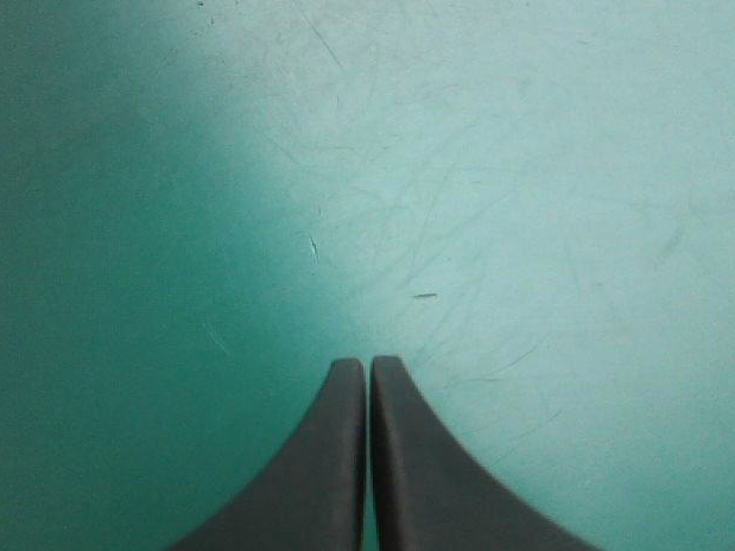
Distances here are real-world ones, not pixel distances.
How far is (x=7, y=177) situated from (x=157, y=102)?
7.2cm

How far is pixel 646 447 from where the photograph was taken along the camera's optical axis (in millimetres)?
225

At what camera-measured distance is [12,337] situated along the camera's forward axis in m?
0.241

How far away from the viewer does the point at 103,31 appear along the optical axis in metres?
0.262

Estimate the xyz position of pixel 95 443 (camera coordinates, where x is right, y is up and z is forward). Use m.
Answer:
(-0.105, -0.065, 0.233)

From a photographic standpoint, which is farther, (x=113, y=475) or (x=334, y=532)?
(x=113, y=475)

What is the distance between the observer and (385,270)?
0.786 ft

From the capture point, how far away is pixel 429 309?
23.6cm

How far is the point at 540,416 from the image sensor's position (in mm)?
228

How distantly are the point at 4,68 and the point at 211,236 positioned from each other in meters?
0.126

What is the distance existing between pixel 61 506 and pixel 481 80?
24.0 centimetres

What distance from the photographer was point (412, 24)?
259 millimetres

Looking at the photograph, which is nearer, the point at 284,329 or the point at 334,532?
the point at 334,532

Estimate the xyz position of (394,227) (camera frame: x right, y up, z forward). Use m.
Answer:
(0.011, 0.020, 0.242)

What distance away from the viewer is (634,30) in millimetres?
253

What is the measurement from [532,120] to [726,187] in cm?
8.0

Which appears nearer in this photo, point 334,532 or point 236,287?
point 334,532

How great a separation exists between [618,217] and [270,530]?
0.212 m

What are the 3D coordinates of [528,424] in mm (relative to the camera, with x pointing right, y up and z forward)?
(61, -56, 228)

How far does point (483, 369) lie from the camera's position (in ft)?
0.760

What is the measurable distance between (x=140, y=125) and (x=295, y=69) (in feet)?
0.236
